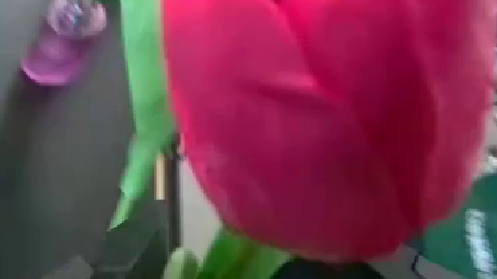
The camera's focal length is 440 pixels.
the bloom at [320, 98] depth (mm): 59
jaws-to-red tulip at [340, 71] translation (mm; count left and up and forward as positive): (-9, 44, -39)
the bloom at [320, 98] offset from gripper (L/R) (mm; positive means left): -7
Cam-frame TCP up/down to face the bloom at [320, 98]: up
